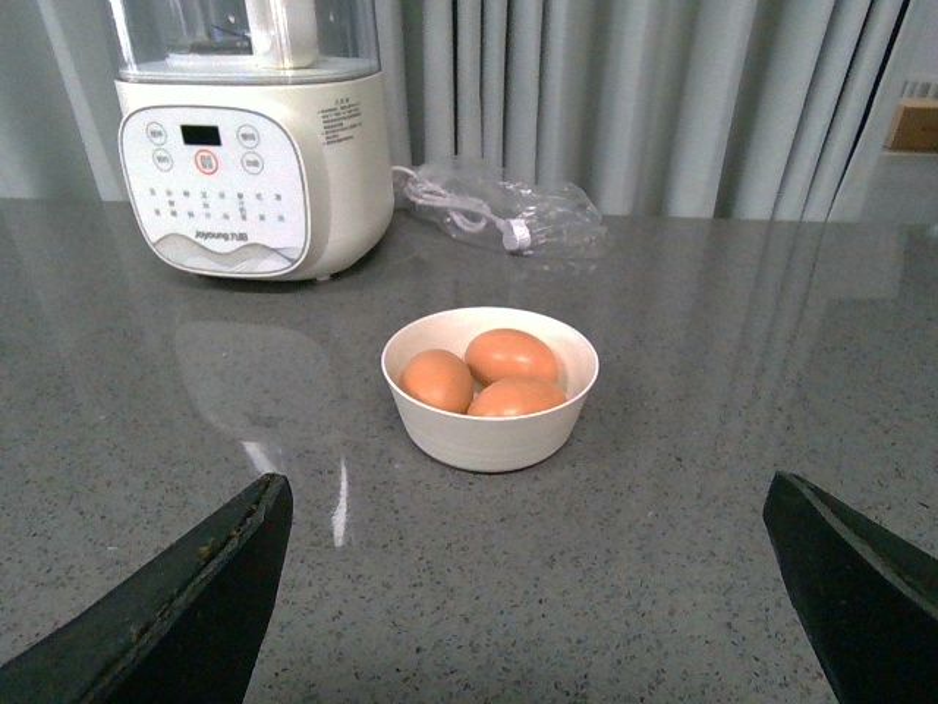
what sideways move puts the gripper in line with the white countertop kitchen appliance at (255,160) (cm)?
16.9 to the left
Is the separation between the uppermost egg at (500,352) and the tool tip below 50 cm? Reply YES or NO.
YES
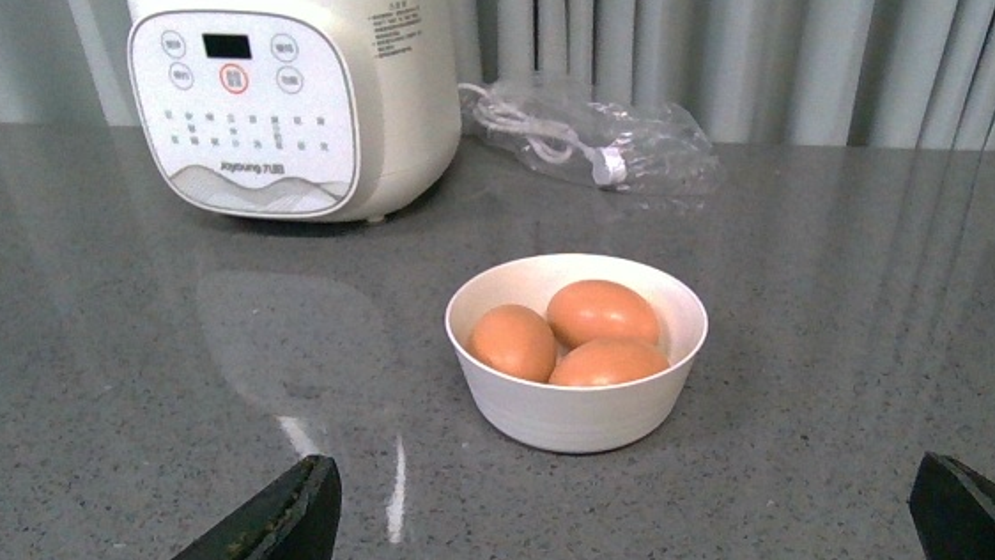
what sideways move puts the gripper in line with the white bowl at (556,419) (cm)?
0.8 to the left
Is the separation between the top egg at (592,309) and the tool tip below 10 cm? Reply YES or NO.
NO
